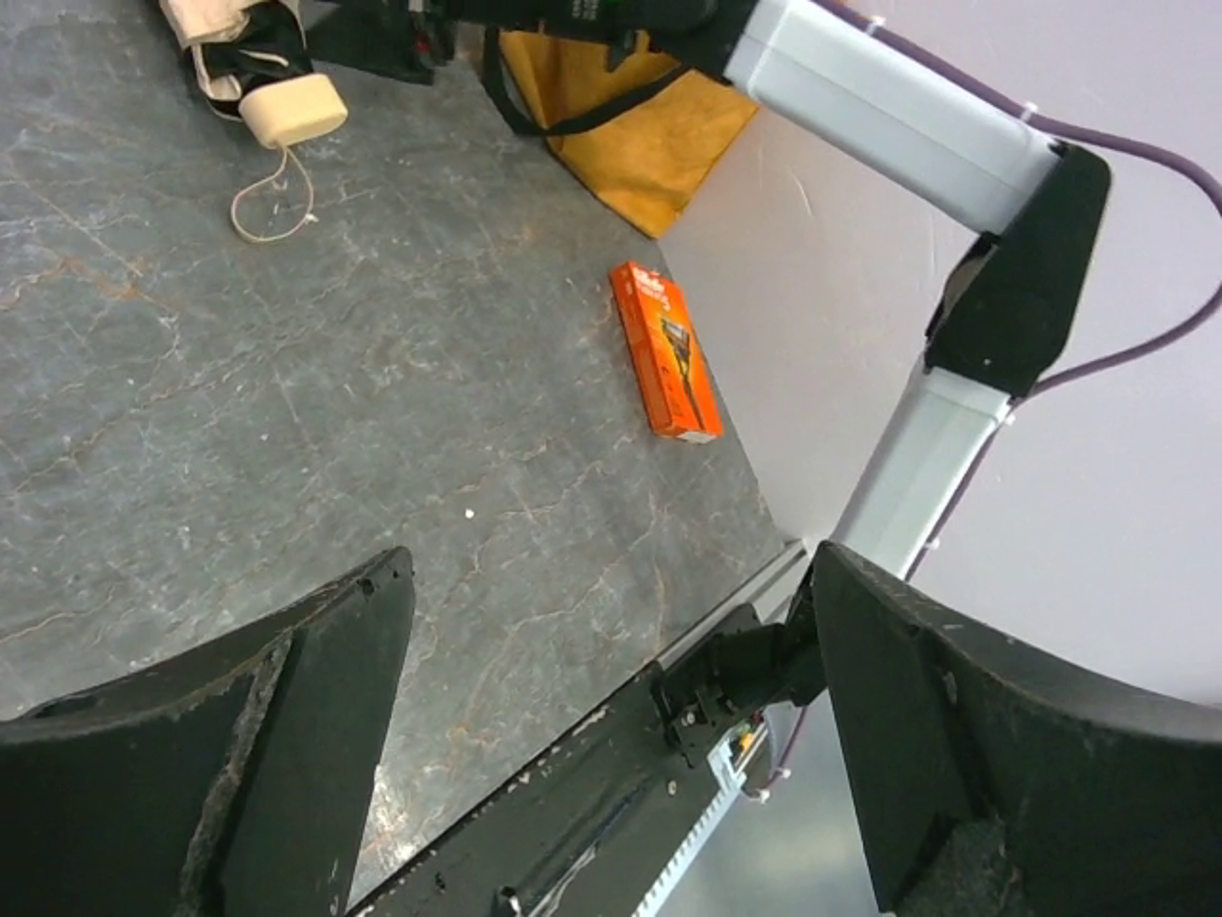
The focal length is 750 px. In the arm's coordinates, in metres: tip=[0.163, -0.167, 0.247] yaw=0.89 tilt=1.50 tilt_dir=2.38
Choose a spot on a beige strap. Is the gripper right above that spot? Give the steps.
Beige strap: pixel (260, 239)
Where the gripper would land: (107, 748)
Error right in the picture ≈ -0.020 m (measured in the arm's xy plane; from this camera angle, the point appears right of the landing spot)
Error up in the picture ≈ 0.267 m
Picture right, in the arm's axes = (cos(yaw), sin(yaw)) = (cos(0.89), sin(0.89)) = (0.629, 0.777)
Picture up, in the arm's axes = (-sin(yaw), cos(yaw)) = (-0.777, 0.629)
Move = error right · picture right + error up · picture up = -0.020 · (0.629, 0.777) + 0.267 · (-0.777, 0.629) = (-0.220, 0.152) m
Target = tip + move = (0.163, -0.167) + (-0.220, 0.152) = (-0.057, -0.015) m
Distance to move = √((-0.220)² + 0.152²) = 0.267 m
Lined up (within 0.02 m)? 0.267 ≥ 0.02, so no
